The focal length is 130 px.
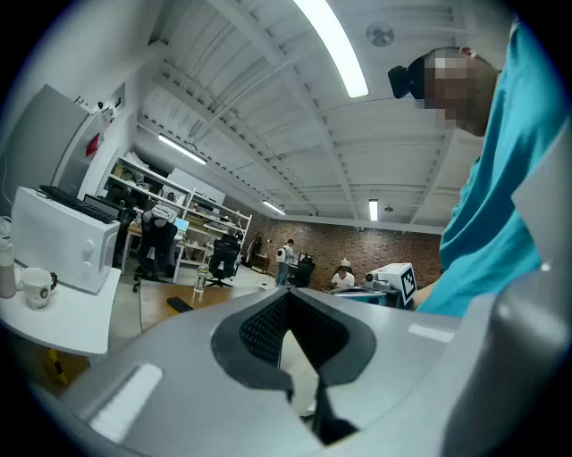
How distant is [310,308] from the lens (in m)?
0.08

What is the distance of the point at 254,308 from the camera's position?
0.07 m

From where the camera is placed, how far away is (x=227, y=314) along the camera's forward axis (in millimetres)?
65

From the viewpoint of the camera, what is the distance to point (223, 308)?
70 mm

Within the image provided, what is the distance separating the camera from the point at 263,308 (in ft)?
0.25

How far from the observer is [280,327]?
0.09 m

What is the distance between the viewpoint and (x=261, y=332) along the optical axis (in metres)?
0.07

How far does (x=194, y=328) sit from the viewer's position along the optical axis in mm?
49

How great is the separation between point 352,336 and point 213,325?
6.8 centimetres

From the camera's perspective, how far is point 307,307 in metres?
0.08

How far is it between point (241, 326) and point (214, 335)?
1.5 cm

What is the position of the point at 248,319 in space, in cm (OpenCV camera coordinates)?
(-2.2, 5.2, 6.4)

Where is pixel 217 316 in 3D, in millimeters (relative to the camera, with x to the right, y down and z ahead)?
(-39, 50, 62)

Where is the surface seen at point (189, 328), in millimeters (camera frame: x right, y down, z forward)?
(-49, 51, 48)
